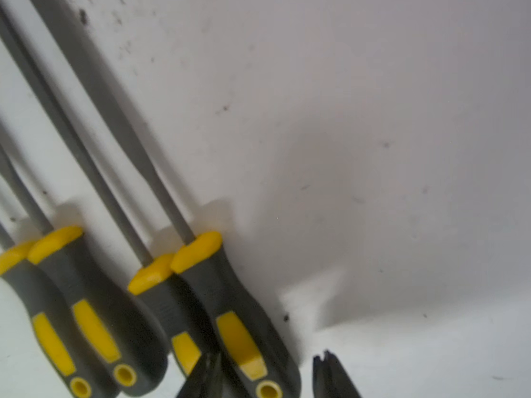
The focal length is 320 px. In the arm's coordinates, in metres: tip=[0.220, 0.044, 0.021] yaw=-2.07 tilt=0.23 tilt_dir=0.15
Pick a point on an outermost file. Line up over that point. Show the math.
Outermost file: at (236, 321)
Going straight down, the gripper lands at: (261, 369)
Offset right in the picture ≈ -0.009 m
Offset up in the picture ≈ 0.014 m
Picture right, in the arm's axes = (cos(yaw), sin(yaw)) = (cos(-2.07), sin(-2.07)) = (-0.479, -0.878)
Picture up, in the arm's axes = (-sin(yaw), cos(yaw)) = (0.878, -0.479)
Move = offset right × picture right + offset up × picture up = -0.009 × (-0.479, -0.878) + 0.014 × (0.878, -0.479) = (0.017, 0.001) m
Target = tip + move = (0.220, 0.044) + (0.017, 0.001) = (0.237, 0.045) m
Distance to move = √(0.017² + 0.001²) = 0.017 m
Lined up already (within 0.02 m)? 0.017 < 0.02, so yes
